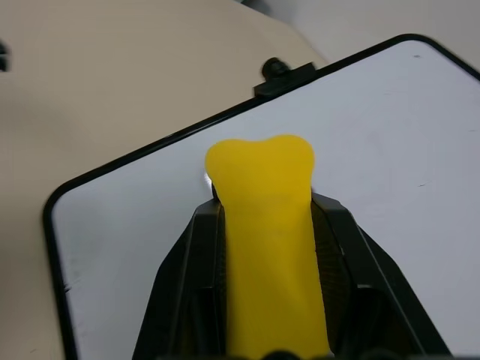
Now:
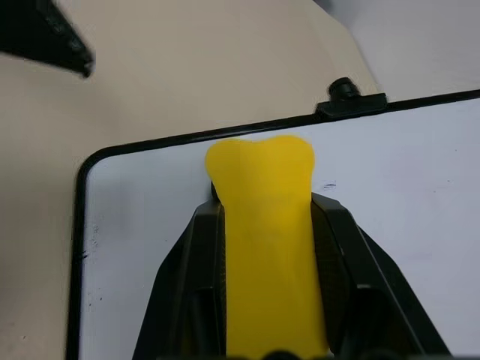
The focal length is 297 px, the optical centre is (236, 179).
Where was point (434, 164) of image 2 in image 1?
[372, 112]
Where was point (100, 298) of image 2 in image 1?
[92, 324]
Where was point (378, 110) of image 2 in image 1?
[308, 79]
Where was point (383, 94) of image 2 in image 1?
[311, 63]
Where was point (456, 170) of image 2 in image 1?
[392, 112]
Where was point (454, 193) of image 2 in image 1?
[396, 133]
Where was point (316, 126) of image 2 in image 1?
[258, 108]
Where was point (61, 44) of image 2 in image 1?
out of view
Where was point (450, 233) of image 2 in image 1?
[401, 168]
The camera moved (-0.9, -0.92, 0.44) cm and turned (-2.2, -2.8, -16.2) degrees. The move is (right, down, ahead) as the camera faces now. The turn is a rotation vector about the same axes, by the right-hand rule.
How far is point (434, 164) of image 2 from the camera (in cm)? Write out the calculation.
Match in image 1: (372, 112)
Lens distortion: small
Without the rotation = (372, 112) rotated by (2.2, 2.8, 16.2) degrees = (406, 142)
Parallax in x = 406 − 434 = -28 px
Pixels from centre = 406 − 236 = 170 px
Depth = (focal length × move right − pixels from centre × move ahead) / parallax = (297 × (-0.9) − 170 × 0.44) / (-28) = (-267.3 − 74.8) / (-28) = -342.1 / (-28) = 12.2 cm
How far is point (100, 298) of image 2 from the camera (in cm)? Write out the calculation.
Match in image 1: (92, 324)
Lens distortion: small
Without the rotation = (92, 324) rotated by (2.2, 2.8, 16.2) degrees = (80, 265)
Parallax in y = 265 − 298 = -33 px
Pixels from centre = 265 − 179 = 86 px
Depth = (focal length × move down − pixels from centre × move ahead) / parallax = (297 × (-0.92) − 86 × 0.44) / (-33) = (-273.24 − 37.84) / (-33) = -311.08 / (-33) = 9.4 cm
